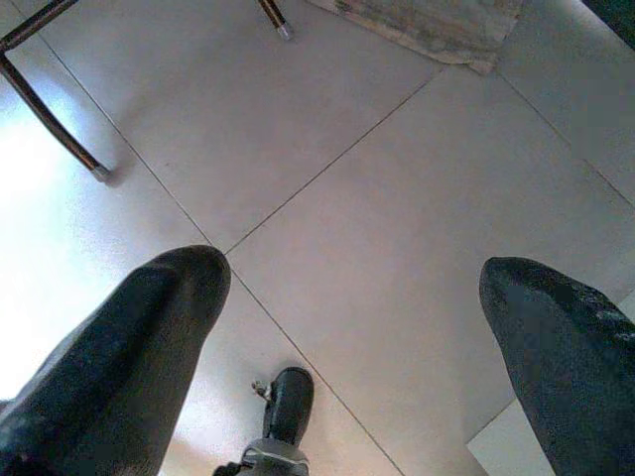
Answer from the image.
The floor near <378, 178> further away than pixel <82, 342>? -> yes
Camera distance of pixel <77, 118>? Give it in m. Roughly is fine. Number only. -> 0.69
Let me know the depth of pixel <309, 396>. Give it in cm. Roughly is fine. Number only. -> 59
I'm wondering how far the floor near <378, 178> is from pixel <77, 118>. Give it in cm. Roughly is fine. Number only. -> 53
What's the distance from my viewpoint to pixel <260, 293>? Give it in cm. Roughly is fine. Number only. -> 64
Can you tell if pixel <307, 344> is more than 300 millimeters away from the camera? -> yes
